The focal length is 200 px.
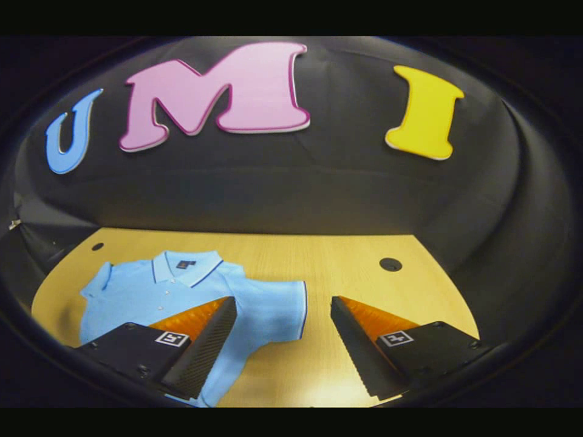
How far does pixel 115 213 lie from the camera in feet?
1.405

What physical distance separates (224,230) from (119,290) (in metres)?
0.306

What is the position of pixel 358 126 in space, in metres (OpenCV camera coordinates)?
(0.119, -0.186, 0.305)

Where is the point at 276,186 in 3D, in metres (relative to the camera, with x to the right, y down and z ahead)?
(-0.030, -0.074, 0.392)

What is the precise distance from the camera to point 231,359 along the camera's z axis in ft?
0.612

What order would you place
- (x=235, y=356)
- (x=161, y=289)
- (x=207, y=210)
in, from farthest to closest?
(x=207, y=210), (x=161, y=289), (x=235, y=356)

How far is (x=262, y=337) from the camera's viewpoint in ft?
0.759

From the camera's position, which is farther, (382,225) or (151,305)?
(382,225)

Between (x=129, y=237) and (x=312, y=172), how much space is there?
1.806 ft

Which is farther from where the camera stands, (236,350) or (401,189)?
(401,189)

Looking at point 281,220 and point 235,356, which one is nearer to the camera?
point 235,356

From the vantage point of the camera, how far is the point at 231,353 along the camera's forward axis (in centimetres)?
19.6

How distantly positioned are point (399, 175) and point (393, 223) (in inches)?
6.18

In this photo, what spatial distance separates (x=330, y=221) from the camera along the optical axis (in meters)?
0.462

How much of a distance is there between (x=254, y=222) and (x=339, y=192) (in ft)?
0.679

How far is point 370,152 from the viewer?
33.7 cm

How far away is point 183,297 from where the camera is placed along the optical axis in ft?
0.924

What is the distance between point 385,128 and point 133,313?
57.8 centimetres

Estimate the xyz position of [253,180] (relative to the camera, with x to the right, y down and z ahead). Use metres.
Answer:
(-0.073, -0.086, 0.382)

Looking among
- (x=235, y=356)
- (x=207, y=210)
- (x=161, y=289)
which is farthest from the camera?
(x=207, y=210)

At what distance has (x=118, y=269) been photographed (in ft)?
1.037

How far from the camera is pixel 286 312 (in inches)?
11.02

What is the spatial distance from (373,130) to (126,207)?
0.625 metres
